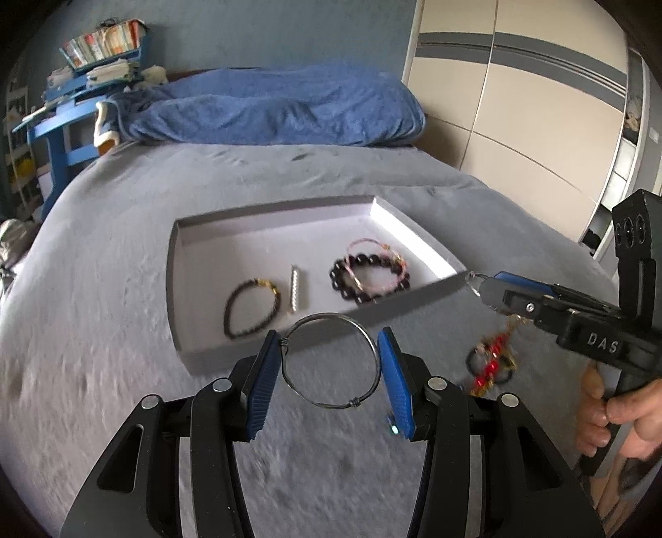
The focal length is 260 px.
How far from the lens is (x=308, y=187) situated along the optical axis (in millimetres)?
472

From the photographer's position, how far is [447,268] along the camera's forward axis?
11.24 inches

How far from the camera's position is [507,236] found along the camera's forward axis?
449 millimetres

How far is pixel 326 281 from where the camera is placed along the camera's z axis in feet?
0.872

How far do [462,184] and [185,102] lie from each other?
1.048 metres

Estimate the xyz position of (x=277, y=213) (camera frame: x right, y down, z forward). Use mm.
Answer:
(-70, -78, 320)

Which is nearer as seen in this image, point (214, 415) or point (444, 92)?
point (214, 415)

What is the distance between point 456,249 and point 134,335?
43.0 cm

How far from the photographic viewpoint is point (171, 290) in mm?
184

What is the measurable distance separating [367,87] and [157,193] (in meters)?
0.953

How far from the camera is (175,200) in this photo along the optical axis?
1.224 ft

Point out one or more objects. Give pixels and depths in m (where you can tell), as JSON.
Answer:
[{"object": "silver bar", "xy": [295, 294], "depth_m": 0.242}, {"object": "thin silver wire bangle", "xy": [331, 361]}, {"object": "blue duvet", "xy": [281, 108], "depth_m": 0.816}, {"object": "grey tray", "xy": [234, 351], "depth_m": 0.158}, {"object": "pink cord", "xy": [370, 277]}, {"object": "dark bead bracelet", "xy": [250, 308]}]

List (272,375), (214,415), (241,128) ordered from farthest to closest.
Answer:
(241,128)
(272,375)
(214,415)

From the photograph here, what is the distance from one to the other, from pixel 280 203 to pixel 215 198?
159 millimetres

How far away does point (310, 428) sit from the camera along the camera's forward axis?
0.148 m

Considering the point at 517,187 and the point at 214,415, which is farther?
the point at 517,187

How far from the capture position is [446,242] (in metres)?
0.376

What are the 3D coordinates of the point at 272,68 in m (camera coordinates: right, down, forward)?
(-0.290, -1.017, 0.940)
